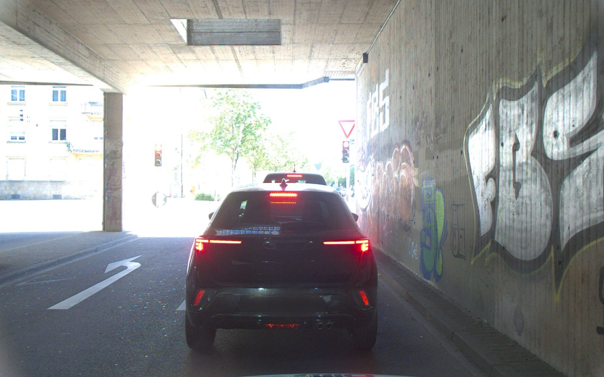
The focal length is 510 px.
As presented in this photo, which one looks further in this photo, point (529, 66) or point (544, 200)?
point (529, 66)

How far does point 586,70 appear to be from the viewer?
379cm

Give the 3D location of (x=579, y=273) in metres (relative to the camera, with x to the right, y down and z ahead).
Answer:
(2.08, 0.64, 3.87)

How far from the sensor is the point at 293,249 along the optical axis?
4291 mm

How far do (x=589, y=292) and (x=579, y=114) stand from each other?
4.19ft

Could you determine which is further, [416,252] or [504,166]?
[416,252]

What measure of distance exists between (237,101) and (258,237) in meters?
51.4

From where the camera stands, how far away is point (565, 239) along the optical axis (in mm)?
4069

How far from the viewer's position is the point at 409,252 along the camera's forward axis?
9193 mm

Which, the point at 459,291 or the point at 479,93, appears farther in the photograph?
the point at 459,291

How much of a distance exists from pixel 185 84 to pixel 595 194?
1531cm

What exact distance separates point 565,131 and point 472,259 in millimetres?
2279

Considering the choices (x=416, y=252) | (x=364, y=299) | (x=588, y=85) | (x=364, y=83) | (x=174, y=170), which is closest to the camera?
(x=588, y=85)

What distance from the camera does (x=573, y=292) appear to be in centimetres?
395

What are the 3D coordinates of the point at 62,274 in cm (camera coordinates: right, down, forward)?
(-415, 144, 862)

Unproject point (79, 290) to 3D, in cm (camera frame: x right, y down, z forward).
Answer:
(-324, 142, 722)

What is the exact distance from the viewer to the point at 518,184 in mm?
4910

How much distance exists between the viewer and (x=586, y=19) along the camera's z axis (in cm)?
382

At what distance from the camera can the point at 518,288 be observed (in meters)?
4.86

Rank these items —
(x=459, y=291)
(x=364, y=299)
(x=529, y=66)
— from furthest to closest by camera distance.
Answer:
(x=459, y=291), (x=529, y=66), (x=364, y=299)

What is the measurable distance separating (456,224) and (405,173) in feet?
9.92

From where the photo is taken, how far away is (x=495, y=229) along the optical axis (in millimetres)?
5460

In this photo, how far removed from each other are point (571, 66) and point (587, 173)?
834 mm
